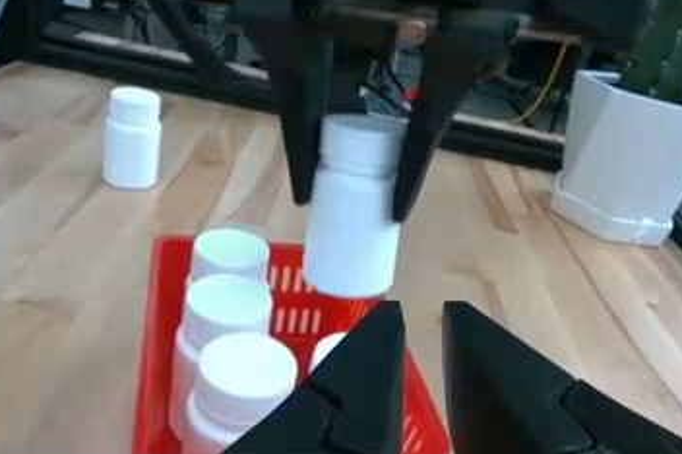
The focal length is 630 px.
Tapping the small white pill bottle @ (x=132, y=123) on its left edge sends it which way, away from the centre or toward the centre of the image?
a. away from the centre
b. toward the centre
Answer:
b. toward the centre
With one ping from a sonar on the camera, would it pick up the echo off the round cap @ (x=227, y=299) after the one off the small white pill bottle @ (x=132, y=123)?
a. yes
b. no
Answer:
b. no
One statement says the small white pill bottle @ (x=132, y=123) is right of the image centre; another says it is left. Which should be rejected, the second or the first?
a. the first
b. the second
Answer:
a. the first
